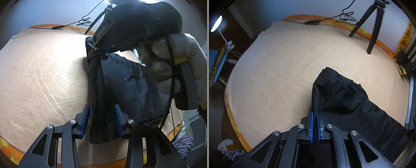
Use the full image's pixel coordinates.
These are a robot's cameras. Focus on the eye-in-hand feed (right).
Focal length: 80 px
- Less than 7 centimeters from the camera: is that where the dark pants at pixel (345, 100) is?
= no
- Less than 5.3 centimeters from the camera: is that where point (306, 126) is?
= no
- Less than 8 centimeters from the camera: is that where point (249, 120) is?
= no
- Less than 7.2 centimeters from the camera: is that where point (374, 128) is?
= no
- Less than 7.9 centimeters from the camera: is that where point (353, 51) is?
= no
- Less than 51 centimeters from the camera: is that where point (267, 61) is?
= yes
